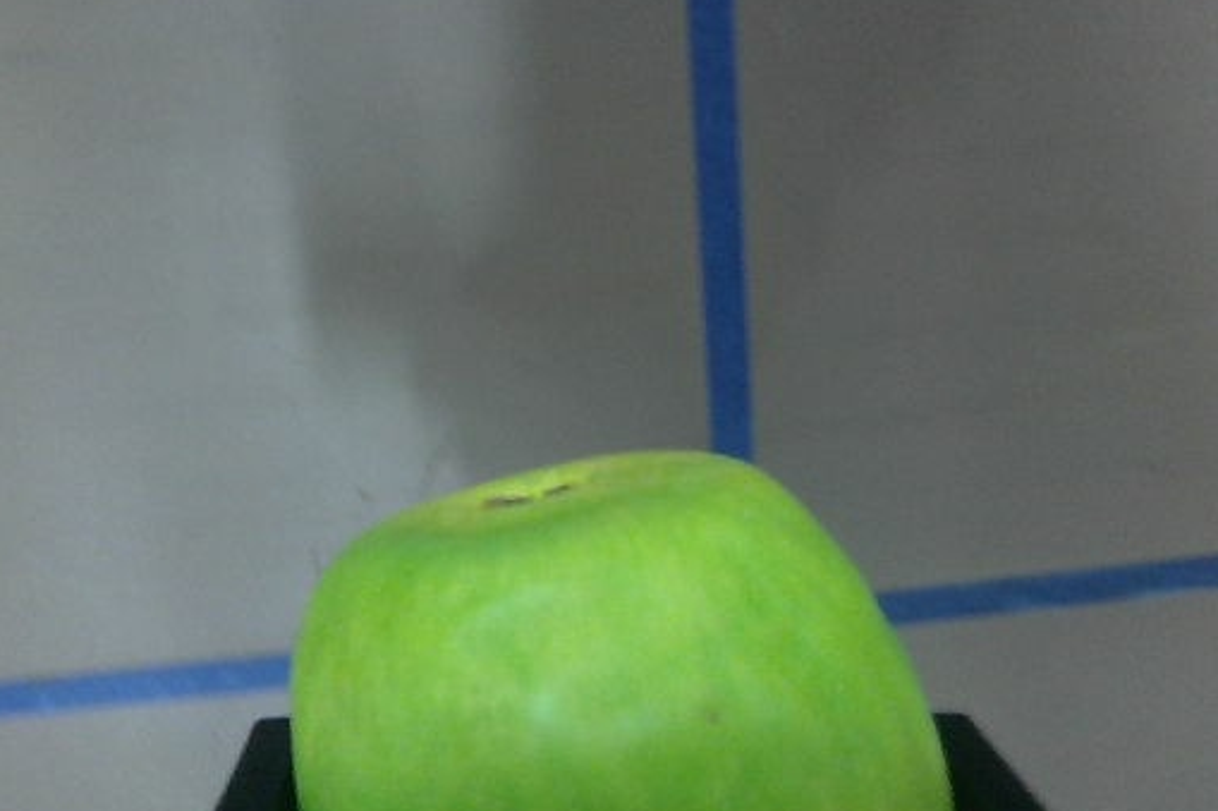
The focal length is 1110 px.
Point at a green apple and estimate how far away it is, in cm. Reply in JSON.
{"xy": [601, 690], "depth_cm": 12.3}
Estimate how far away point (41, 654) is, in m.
0.260
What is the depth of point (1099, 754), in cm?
26.4
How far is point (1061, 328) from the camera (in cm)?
24.2
